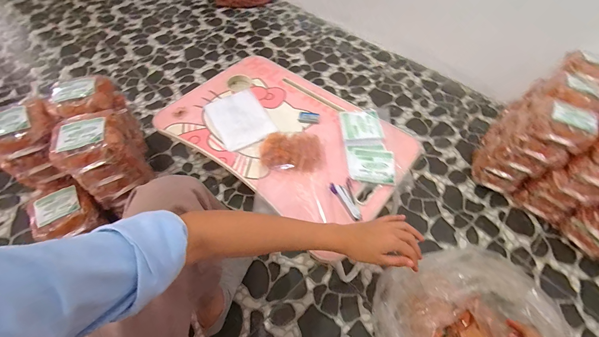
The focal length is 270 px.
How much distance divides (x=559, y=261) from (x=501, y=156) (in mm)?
318

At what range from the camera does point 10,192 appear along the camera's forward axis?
76.7 cm

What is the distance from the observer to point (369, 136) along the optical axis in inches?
24.91

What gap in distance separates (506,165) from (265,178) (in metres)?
0.693

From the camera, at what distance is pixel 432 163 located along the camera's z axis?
90.6 cm

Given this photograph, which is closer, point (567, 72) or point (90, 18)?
point (567, 72)

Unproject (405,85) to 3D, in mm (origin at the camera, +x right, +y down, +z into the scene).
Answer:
(444, -350, 1116)

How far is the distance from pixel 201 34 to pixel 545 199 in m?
1.474

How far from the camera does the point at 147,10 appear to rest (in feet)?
4.324

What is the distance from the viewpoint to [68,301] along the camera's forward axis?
0.611 ft

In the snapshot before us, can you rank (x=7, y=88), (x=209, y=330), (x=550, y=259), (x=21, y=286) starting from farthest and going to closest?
(x=7, y=88) > (x=550, y=259) > (x=209, y=330) > (x=21, y=286)

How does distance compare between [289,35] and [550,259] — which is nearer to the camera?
[550,259]

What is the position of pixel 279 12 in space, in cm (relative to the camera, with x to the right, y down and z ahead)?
(-10.7, -83.5, 142.2)

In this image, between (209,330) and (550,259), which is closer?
(209,330)

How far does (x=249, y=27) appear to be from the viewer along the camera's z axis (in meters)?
1.339

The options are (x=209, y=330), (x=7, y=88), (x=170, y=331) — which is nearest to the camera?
(x=170, y=331)

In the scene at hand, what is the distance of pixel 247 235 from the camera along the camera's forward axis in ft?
1.041

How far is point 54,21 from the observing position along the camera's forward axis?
113.3 cm

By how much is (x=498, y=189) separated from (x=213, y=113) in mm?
873

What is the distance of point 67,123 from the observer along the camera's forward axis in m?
0.614

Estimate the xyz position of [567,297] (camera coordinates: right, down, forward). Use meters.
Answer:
(0.682, 0.328, 0.674)

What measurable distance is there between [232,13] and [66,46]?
0.733 m

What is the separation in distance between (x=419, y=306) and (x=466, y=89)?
0.905 meters
